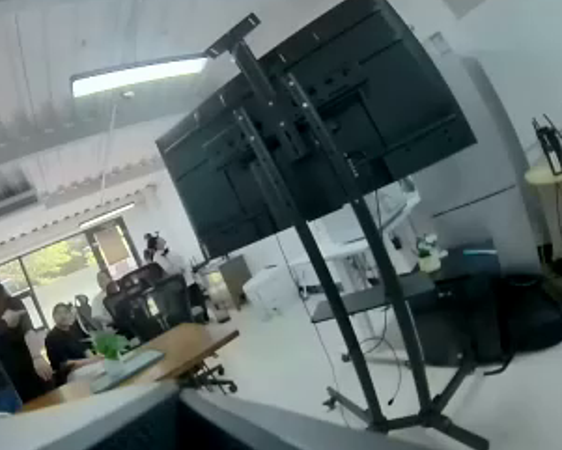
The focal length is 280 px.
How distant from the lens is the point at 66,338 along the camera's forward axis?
1.820 meters

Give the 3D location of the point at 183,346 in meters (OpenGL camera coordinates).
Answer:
(-0.389, -0.526, -1.092)

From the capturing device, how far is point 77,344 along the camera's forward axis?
74.28 inches

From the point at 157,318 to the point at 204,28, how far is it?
2676 mm

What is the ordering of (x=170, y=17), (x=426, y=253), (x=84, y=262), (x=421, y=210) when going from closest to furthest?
(x=426, y=253) → (x=421, y=210) → (x=170, y=17) → (x=84, y=262)

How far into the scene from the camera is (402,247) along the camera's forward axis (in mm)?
2584

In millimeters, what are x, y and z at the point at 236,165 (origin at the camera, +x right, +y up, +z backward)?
(-187, 263, -1221)

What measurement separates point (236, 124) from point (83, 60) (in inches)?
73.02

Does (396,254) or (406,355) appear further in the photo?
(396,254)

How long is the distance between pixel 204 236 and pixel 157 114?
8.138 feet

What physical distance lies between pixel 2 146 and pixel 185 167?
2364mm

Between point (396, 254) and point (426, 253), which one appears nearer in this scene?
point (426, 253)

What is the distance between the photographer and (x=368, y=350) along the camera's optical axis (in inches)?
72.40

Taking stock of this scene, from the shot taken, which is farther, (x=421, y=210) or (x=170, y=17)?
(x=170, y=17)

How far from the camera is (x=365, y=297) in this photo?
119.8 cm

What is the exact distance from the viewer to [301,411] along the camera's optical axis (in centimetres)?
151.1

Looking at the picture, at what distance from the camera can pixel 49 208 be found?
122.40 inches

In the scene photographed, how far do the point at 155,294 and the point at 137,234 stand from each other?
8.456ft

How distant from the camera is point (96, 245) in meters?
3.638

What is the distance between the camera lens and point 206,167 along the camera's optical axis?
1.269 meters

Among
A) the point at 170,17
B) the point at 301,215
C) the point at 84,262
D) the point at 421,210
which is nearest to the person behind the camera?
the point at 301,215

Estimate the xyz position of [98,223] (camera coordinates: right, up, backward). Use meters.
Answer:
(-2.715, 0.049, -3.621)

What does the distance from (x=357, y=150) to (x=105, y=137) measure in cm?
296.4
